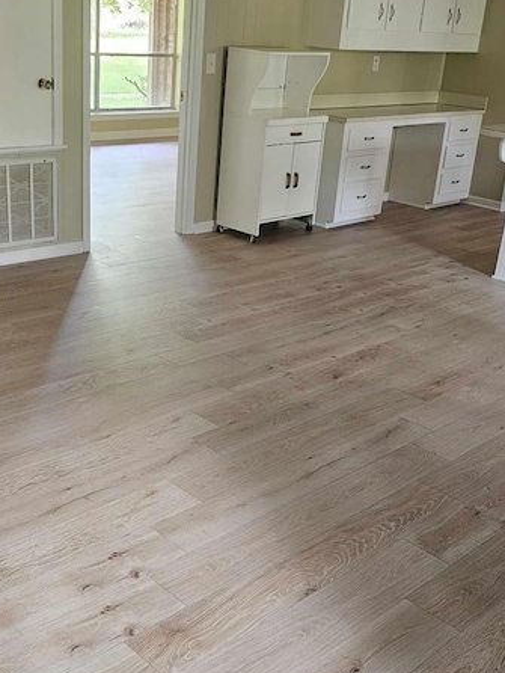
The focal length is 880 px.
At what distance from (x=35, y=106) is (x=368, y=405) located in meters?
2.78

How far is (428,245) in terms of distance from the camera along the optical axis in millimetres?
6495

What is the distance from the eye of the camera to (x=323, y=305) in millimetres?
4998

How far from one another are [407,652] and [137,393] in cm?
175

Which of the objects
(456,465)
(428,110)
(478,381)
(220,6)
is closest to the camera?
(456,465)

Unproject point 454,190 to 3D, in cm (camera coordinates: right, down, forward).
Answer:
(174, -126, 780)

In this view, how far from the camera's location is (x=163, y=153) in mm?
9905

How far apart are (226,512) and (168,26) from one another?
8.97 m

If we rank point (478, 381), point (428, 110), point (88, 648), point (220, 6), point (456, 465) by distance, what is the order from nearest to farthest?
point (88, 648) < point (456, 465) < point (478, 381) < point (220, 6) < point (428, 110)

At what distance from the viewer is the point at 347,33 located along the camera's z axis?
6.50 meters

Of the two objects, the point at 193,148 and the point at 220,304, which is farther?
the point at 193,148

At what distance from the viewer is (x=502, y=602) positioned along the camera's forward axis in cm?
257

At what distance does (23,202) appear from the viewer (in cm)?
528

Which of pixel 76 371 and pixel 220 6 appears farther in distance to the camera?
pixel 220 6

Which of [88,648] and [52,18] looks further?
[52,18]

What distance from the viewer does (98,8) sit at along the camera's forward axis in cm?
1006

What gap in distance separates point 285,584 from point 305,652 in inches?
11.2

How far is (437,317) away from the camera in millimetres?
4912

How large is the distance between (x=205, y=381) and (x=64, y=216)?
7.11 ft

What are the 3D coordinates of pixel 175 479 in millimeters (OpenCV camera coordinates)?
(-271, 501, 3052)

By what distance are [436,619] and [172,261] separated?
11.8 feet

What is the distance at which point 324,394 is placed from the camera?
3836 millimetres

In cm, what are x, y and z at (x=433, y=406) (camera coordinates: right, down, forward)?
(77, 30, 379)
